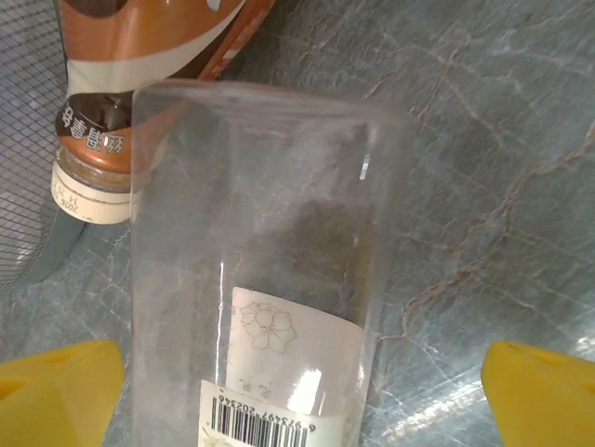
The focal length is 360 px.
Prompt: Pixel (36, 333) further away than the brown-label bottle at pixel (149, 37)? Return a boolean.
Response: true

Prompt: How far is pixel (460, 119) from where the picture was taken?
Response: 0.104 m

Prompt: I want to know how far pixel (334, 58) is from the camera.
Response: 0.115 m

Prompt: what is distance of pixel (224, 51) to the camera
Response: 0.104 m

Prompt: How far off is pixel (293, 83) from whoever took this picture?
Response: 0.122 m

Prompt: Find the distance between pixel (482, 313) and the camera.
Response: 0.111 m

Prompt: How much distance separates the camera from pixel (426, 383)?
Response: 0.122 m

